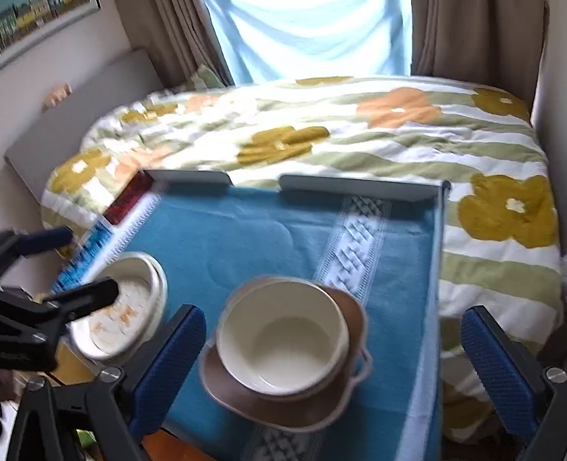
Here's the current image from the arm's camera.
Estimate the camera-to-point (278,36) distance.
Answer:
I'd estimate 1415 millimetres.
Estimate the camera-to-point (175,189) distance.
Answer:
I'd estimate 611 millimetres.
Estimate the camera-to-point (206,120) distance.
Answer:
I'd estimate 1209 millimetres.
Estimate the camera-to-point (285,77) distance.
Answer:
I'd estimate 1576 millimetres.
